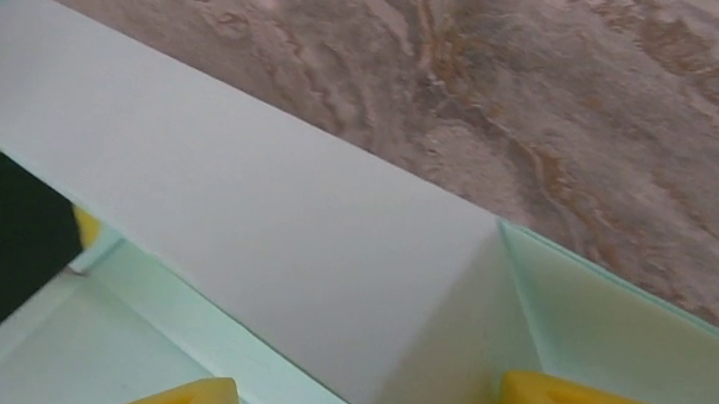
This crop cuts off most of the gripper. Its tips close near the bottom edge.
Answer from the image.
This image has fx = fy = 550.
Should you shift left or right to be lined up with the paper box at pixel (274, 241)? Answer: left
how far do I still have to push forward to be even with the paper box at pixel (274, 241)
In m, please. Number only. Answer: 0.011
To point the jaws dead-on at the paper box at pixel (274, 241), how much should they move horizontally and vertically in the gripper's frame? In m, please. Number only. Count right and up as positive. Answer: -0.016, 0.025
